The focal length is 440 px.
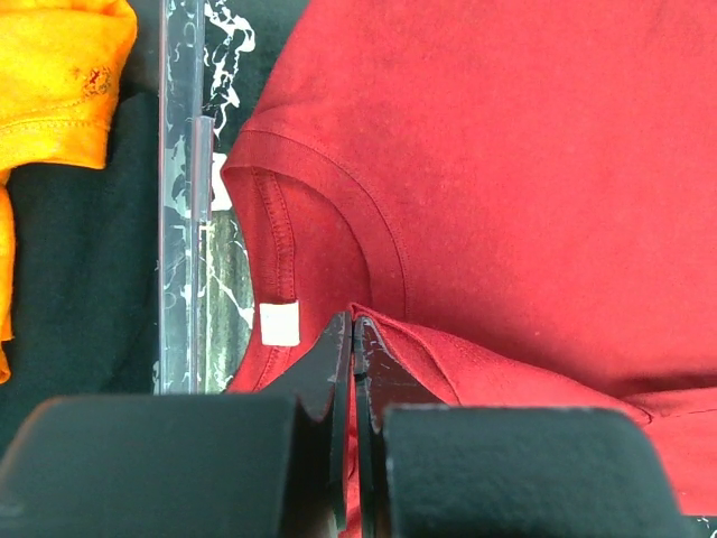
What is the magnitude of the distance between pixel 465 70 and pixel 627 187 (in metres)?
0.126

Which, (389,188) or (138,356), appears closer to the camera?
(138,356)

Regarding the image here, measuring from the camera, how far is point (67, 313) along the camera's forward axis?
20.1 centimetres

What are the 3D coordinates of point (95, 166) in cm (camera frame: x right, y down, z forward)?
(-11.9, -4.8, 19.5)

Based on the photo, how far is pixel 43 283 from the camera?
7.85 inches

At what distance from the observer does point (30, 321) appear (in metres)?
0.200

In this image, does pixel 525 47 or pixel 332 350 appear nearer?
pixel 332 350

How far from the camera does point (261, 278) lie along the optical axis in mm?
243

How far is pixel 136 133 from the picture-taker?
19.5 centimetres

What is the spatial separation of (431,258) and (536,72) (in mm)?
122

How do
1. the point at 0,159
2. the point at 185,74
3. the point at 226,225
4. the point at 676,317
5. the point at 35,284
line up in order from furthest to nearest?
1. the point at 676,317
2. the point at 226,225
3. the point at 35,284
4. the point at 0,159
5. the point at 185,74

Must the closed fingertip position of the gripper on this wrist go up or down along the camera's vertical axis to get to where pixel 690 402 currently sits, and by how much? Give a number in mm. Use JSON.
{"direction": "down", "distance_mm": 69}

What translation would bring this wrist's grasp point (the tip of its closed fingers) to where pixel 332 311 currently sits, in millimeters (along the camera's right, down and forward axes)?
(-14, 2, 102)

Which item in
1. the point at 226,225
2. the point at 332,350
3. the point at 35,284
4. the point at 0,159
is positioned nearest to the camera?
the point at 332,350

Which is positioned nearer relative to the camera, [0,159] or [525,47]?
[0,159]

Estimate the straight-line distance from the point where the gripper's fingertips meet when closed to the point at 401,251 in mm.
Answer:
112

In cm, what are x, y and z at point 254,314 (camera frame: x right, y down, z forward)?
(-5.9, 2.3, 24.7)

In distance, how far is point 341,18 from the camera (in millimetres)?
229

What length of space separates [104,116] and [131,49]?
0.138 feet

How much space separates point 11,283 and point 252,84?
5.86 inches

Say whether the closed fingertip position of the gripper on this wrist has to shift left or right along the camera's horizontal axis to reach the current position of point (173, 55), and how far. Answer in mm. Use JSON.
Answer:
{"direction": "left", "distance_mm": 61}

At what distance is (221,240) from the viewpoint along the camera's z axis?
0.785ft

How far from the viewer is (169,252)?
159mm

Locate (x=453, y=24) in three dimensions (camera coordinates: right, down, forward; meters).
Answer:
(0.051, -0.137, 0.237)

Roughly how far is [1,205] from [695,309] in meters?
0.401

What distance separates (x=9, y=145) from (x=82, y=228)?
1.66 inches

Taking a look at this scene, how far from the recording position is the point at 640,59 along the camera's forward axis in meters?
0.257
